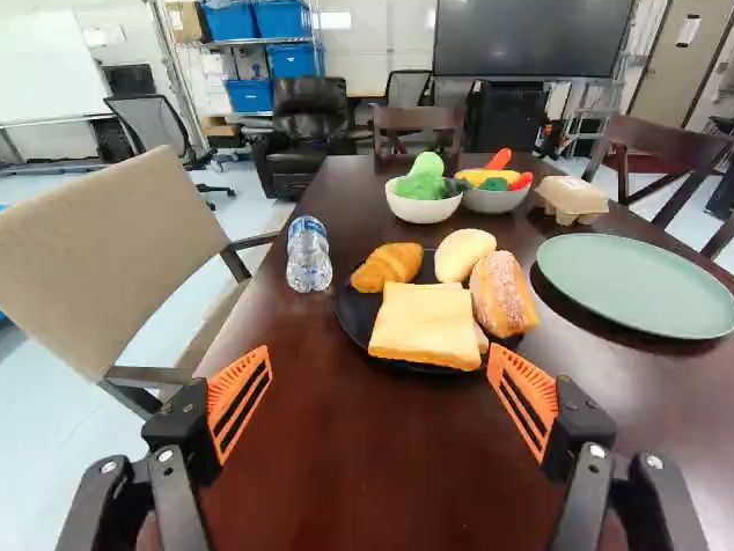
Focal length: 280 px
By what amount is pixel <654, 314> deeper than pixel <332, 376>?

4.4 cm

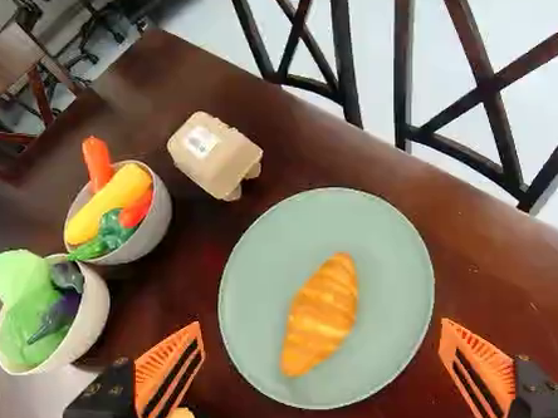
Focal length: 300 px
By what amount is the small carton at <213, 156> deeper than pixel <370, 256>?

10.3 cm

